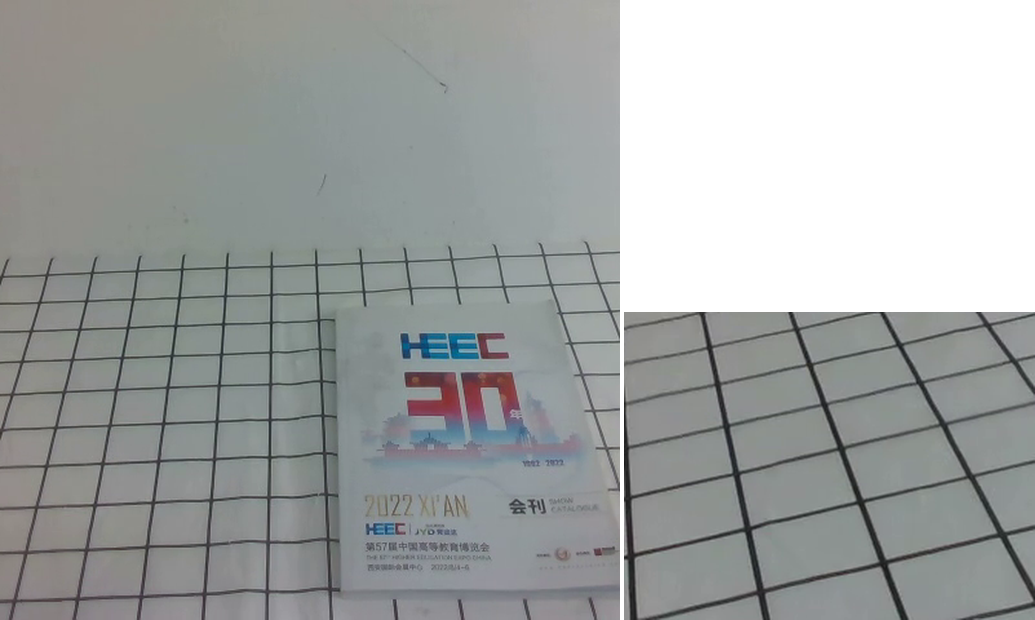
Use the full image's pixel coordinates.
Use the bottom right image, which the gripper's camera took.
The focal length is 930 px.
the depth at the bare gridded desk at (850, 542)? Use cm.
Roughly 37.6 centimeters.
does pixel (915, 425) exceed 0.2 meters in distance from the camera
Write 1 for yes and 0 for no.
1
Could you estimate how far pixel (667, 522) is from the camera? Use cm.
Roughly 39.9 centimeters.
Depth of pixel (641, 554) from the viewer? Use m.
Roughly 0.387 meters.
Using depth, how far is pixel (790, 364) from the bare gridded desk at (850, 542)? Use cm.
Roughly 14.1 centimeters.
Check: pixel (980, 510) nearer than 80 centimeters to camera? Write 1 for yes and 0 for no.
1
